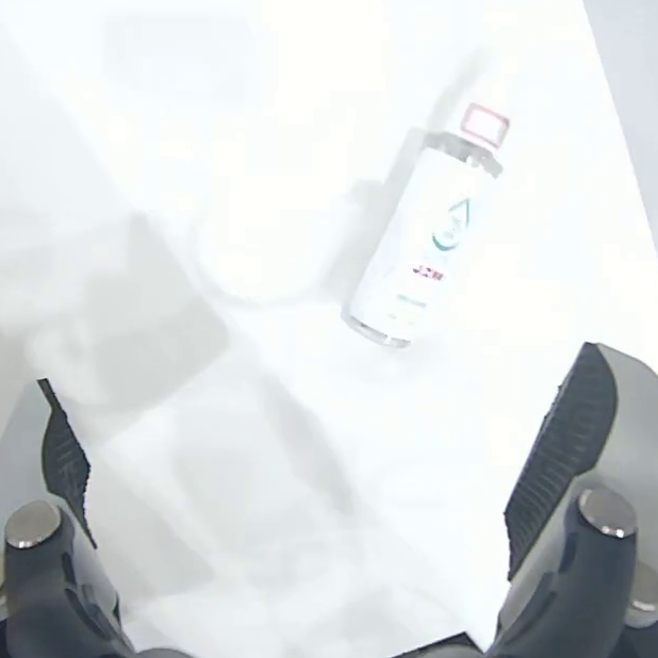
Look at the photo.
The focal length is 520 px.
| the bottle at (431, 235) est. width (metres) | 0.039 |
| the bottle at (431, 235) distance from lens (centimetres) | 23.0 |
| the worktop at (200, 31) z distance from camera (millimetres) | 231 |
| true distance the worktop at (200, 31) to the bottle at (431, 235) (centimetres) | 14.0 |
